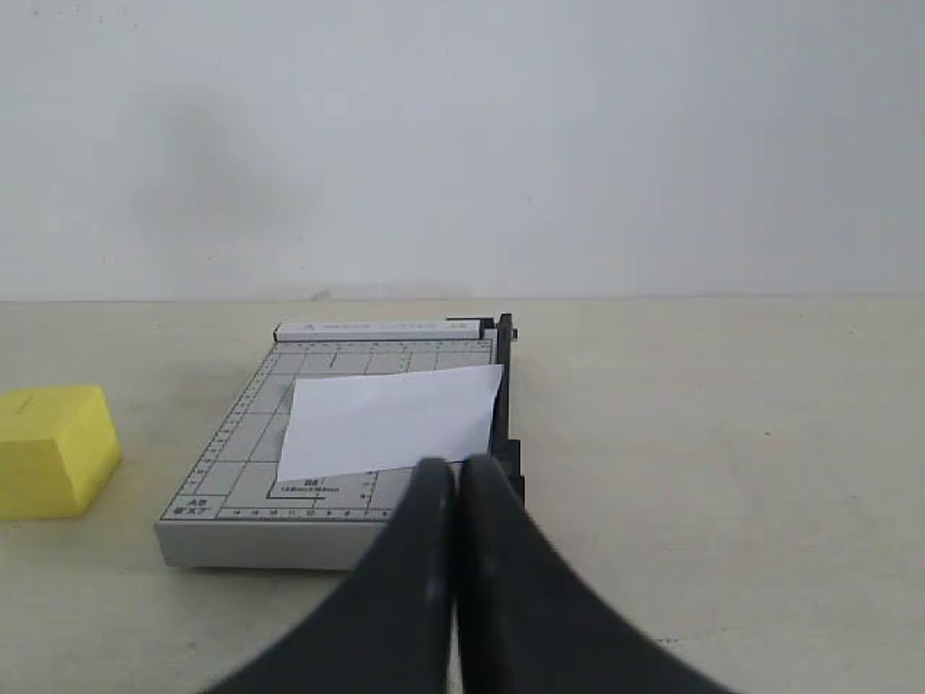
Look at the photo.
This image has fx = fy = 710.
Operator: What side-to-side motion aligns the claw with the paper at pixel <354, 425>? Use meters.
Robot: 0.063 m to the left, more or less.
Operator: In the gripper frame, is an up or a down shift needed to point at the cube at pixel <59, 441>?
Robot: Go down.
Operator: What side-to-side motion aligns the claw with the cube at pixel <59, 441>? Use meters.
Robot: 0.237 m to the left, more or less.
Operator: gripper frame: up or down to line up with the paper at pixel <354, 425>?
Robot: You'd move down.
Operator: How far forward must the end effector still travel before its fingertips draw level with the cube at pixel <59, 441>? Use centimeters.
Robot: Roughly 28.1 cm.
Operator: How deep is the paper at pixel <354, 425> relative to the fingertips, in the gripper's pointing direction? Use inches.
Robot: I'd say 11.8 in.
